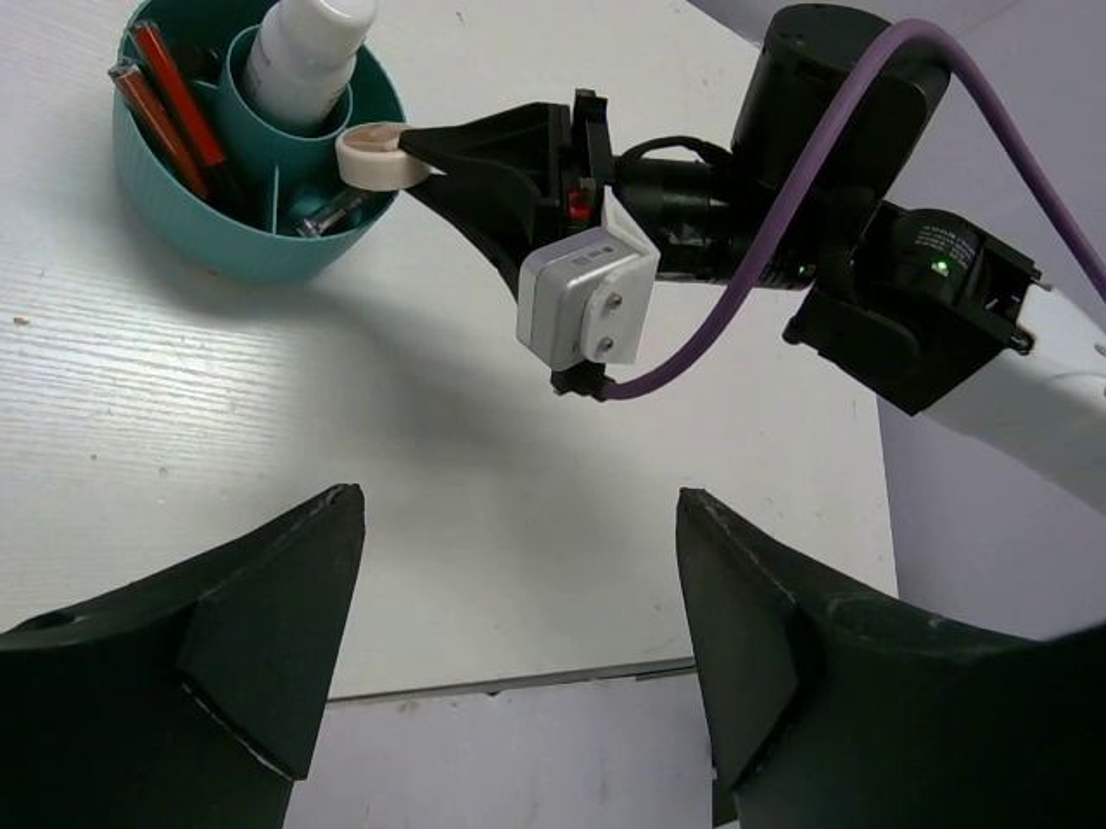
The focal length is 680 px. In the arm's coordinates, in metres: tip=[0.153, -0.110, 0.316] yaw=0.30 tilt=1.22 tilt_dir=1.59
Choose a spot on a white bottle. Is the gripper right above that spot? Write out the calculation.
White bottle: pixel (301, 61)
Spot straight below the gripper: (210, 548)
Offset right in the image ~ -0.019 m (measured parallel to the ground, though from here the point appears right of the landing spot)
Offset up in the image ~ 0.211 m
Image right, in the arm's axes = (cos(yaw), sin(yaw)) = (cos(0.30), sin(0.30)) = (0.955, 0.296)
Image up, in the arm's axes = (-sin(yaw), cos(yaw)) = (-0.296, 0.955)
Move = offset right * image right + offset up * image up = -0.019 * (0.955, 0.296) + 0.211 * (-0.296, 0.955) = (-0.081, 0.196) m
Target = tip + move = (0.153, -0.110) + (-0.081, 0.196) = (0.072, 0.086) m
Distance to move = sqrt((-0.081)**2 + 0.196**2) = 0.212 m
Lined up (within 0.02 m)? 0.212 >= 0.02, so no
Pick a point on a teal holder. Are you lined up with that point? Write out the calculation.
Teal holder: pixel (289, 171)
Spot straight below the gripper: (210, 548)
Offset right in the image ~ -0.002 m
Offset up in the image ~ 0.194 m
Image right, in the arm's axes = (cos(yaw), sin(yaw)) = (cos(0.30), sin(0.30)) = (0.955, 0.296)
Image up, in the arm's axes = (-sin(yaw), cos(yaw)) = (-0.296, 0.955)
Move = offset right * image right + offset up * image up = -0.002 * (0.955, 0.296) + 0.194 * (-0.296, 0.955) = (-0.059, 0.185) m
Target = tip + move = (0.153, -0.110) + (-0.059, 0.185) = (0.094, 0.075) m
Distance to move = sqrt((-0.059)**2 + 0.185**2) = 0.194 m
Lined up (within 0.02 m)? 0.194 >= 0.02, so no
